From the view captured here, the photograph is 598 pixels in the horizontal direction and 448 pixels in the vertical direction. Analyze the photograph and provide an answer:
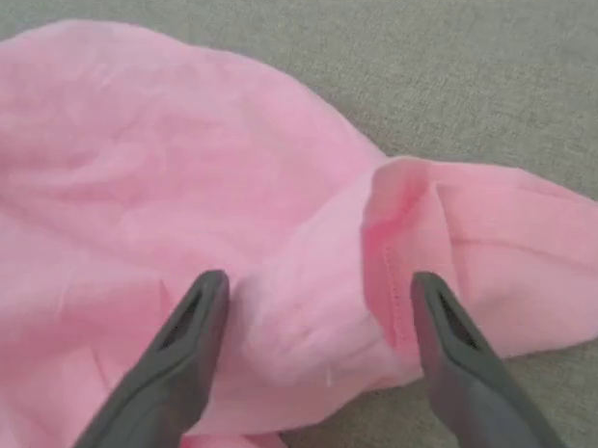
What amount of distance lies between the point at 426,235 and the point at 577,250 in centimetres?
4.9

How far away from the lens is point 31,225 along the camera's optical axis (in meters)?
0.166

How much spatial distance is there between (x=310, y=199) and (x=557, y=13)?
0.172 meters

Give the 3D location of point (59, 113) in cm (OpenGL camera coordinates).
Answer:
(-8.6, 4.0, -17.5)

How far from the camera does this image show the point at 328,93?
8.32 inches

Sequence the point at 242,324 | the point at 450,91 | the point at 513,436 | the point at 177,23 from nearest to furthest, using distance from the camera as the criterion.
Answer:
the point at 513,436 → the point at 242,324 → the point at 450,91 → the point at 177,23

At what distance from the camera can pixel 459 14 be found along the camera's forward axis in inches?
9.13

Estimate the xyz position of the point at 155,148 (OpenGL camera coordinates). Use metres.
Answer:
(-0.050, 0.026, -0.169)

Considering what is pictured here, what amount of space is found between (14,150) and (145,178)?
0.049 metres

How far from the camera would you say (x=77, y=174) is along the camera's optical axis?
172mm

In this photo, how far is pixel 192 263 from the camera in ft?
0.506

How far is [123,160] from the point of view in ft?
0.558

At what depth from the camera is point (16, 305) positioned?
14.6cm

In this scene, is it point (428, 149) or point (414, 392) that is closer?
point (414, 392)

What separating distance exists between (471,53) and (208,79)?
4.79 inches

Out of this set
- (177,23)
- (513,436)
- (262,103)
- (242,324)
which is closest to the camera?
(513,436)

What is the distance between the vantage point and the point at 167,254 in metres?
0.159

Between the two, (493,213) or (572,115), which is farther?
(572,115)

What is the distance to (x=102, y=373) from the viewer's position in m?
0.148

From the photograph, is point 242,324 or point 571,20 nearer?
point 242,324

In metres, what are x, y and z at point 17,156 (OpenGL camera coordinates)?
(-0.100, 0.024, -0.174)

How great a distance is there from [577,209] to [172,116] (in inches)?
5.38

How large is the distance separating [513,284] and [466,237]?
0.065ft
